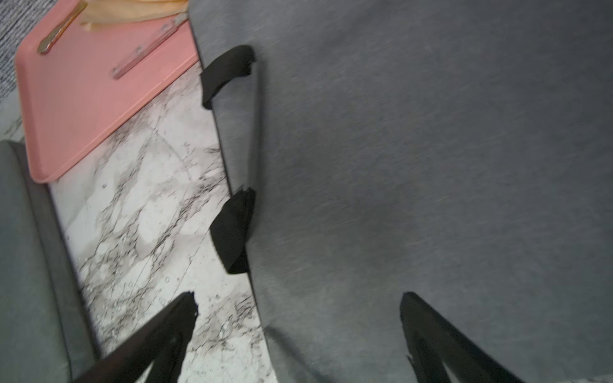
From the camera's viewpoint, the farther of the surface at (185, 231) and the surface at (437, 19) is the surface at (185, 231).
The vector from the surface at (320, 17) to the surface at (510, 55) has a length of 13.7 cm.
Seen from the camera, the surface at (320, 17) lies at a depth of 17.7 cm.
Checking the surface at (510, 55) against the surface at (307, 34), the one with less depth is the surface at (510, 55).
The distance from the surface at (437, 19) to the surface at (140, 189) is 32.3 cm.
